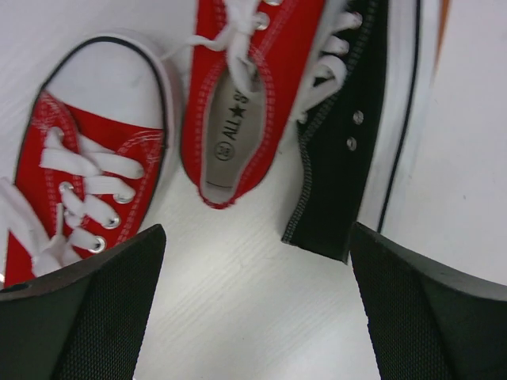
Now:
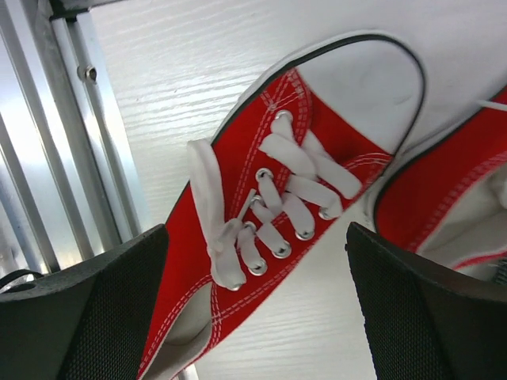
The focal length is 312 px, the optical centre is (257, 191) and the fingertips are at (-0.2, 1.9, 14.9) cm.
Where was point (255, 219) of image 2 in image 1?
[68, 229]
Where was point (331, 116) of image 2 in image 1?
[90, 117]
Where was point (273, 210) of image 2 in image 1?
[79, 214]
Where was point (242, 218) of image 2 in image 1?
[61, 231]
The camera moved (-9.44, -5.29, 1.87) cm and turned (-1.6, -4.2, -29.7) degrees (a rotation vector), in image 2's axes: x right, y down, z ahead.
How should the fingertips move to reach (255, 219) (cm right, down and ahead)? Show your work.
Same point in image 1: (68, 229)
Lens distortion: small
With the camera's turn undone = (68, 229) rotated by (1.6, 4.2, 29.7) degrees = (105, 130)
Parallax in x = 105 - 255 = -150 px
Pixels from centre = 105 - 257 = -152 px
Depth = (focal length * move right - pixels from centre * move ahead) / parallax = (312 * (-9.44) - (-152) * 1.87) / (-150) = (-2945.28 - (-284.24)) / (-150) = -2661.04 / (-150) = 17.7 cm
Right of the camera = (x - centre x) * depth / focal length = (255 - 257) * 17.7 / 312 = -0.1 cm
Down from the camera = (y - centre y) * depth / focal length = (219 - 191) * 17.7 / 312 = 1.6 cm
From the fingertips = (right, down, depth) - fingertips = (-0.1, 1.6, 17.7) - (-0.2, 1.9, 14.9) = (0.1, -0.3, 2.8) cm
Would the fingertips close on that exact spot? no
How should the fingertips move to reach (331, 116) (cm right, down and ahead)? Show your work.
Same point in image 1: (90, 117)
Lens distortion: small
With the camera's turn undone = (90, 117) rotated by (1.6, 4.2, 29.7) degrees = (175, 44)
Parallax in x = 175 - 331 = -156 px
Pixels from centre = 175 - 257 = -82 px
Depth = (focal length * move right - pixels from centre * move ahead) / parallax = (312 * (-9.44) - (-82) * 1.87) / (-156) = (-2945.28 - (-153.34)) / (-156) = -2791.94 / (-156) = 17.9 cm
Right of the camera = (x - centre x) * depth / focal length = (331 - 257) * 17.9 / 312 = 4.2 cm
Down from the camera = (y - centre y) * depth / focal length = (116 - 191) * 17.9 / 312 = -4.3 cm
From the fingertips = (right, down, depth) - fingertips = (4.2, -4.3, 17.9) - (-0.2, 1.9, 14.9) = (4.4, -6.2, 3.0) cm
Would the fingertips close on that exact spot? no
